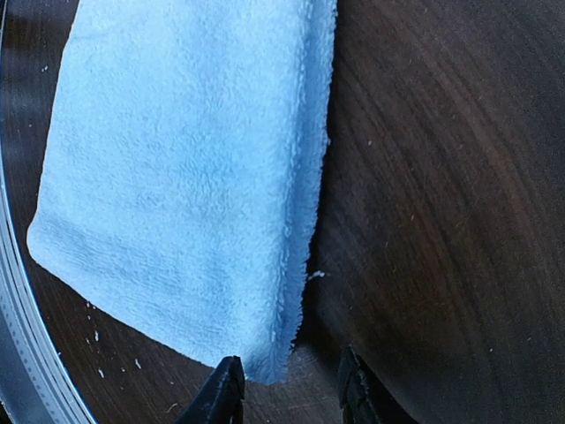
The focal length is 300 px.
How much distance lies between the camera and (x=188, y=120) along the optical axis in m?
0.113

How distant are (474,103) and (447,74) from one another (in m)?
0.014

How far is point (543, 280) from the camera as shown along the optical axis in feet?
0.264

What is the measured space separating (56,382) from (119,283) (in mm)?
202

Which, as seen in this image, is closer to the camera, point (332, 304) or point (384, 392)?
point (384, 392)

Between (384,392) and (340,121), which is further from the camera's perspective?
(340,121)

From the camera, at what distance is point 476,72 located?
86mm

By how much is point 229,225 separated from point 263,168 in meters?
0.025

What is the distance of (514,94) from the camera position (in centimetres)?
8.1

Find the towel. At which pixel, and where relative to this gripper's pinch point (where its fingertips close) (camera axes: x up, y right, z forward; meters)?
(185,177), offset (0.068, -0.042, 0.023)

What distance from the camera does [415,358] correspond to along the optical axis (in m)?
0.098

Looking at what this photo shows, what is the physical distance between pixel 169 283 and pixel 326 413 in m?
0.090

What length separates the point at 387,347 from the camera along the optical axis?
0.332ft

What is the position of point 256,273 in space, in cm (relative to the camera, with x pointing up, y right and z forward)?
(-2.3, -1.1, 10.6)

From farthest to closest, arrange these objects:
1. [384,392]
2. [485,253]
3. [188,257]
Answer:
[188,257]
[485,253]
[384,392]

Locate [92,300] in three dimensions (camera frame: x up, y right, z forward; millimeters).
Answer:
(-50, -108, 137)

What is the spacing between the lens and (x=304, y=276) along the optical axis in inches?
4.14

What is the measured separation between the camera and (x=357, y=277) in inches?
4.11
